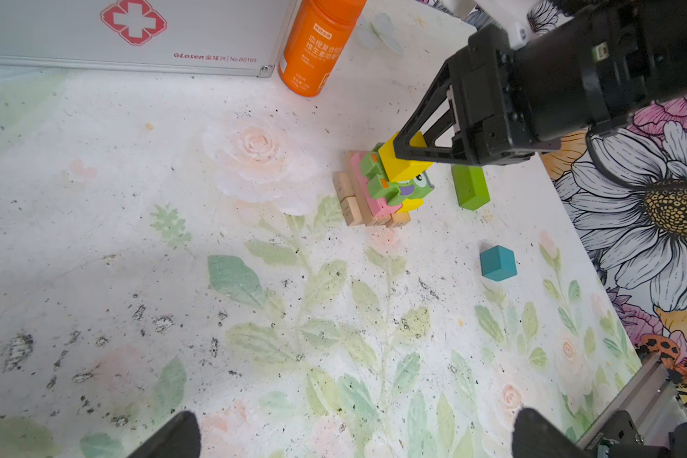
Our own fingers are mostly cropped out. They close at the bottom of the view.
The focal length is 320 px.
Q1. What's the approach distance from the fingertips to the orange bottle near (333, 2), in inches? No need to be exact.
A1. 11 inches.

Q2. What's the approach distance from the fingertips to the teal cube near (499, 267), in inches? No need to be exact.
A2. 11 inches.

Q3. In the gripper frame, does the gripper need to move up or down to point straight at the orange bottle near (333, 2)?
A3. It's up.

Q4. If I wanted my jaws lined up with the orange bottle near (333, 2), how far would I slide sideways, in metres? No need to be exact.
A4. 0.02 metres to the left, approximately.

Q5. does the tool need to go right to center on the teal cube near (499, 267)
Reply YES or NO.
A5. YES

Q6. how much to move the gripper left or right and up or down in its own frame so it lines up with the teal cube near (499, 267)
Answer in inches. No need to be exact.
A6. Go 7 inches to the right and 4 inches down.

